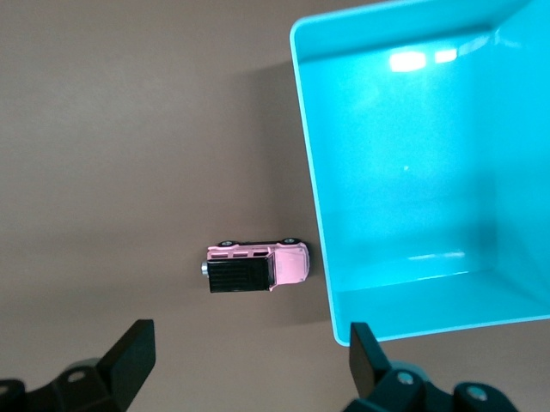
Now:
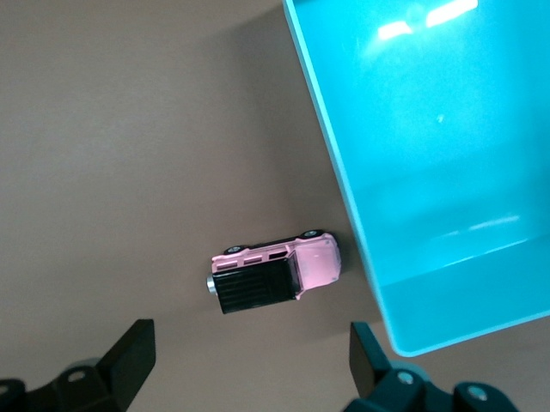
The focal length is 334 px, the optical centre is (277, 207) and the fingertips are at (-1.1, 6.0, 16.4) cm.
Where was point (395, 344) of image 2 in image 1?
[338, 336]
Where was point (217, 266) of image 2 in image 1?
[212, 255]
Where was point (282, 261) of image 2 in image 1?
[263, 259]
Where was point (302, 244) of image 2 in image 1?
[281, 248]
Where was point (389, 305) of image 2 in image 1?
[339, 306]
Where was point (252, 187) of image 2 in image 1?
[249, 196]
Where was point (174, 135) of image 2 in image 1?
[194, 145]
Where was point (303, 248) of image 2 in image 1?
[281, 251]
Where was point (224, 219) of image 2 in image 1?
[223, 218]
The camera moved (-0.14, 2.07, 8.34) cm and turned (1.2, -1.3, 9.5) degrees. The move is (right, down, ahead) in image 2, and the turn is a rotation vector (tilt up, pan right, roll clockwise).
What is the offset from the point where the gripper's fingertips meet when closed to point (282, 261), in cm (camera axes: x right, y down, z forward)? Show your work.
Match in image 1: (263, 259)
Lens distortion: small
Corrected for the turn = (263, 259) rotated by (-1.2, 1.3, -9.5) degrees = (280, 267)
Shift in y = 267 − 261 = 6 px, too small to triangulate
Depth by eye ≈ 30.2 cm
Right of the camera = (x − centre x) × depth / focal length = (282 − 277) × 30.2 / 334 = 0.5 cm
Down from the camera = (y − centre y) × depth / focal length = (261 − 207) × 30.2 / 334 = 4.9 cm
From the fingertips = (right, down, depth) − fingertips = (0.5, 4.9, 30.2) − (-1.1, 6.0, 16.4) = (1.6, -1.1, 13.8) cm
Between the fingers? no
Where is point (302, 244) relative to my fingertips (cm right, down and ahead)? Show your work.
Match in image 1: (281, 248)
Lens distortion: small
Corrected for the turn = (281, 248) rotated by (-1.2, 1.3, -9.5) degrees = (296, 253)
Shift in y = 253 − 244 = 9 px, too small to triangulate
Depth by eye ≈ 32.0 cm
Right of the camera = (x − centre x) × depth / focal length = (302 − 277) × 32.0 / 334 = 2.4 cm
Down from the camera = (y − centre y) × depth / focal length = (244 − 207) × 32.0 / 334 = 3.5 cm
From the fingertips = (right, down, depth) − fingertips = (2.4, 3.5, 32.0) − (-1.1, 6.0, 16.4) = (3.5, -2.5, 15.6) cm
Between the fingers? no
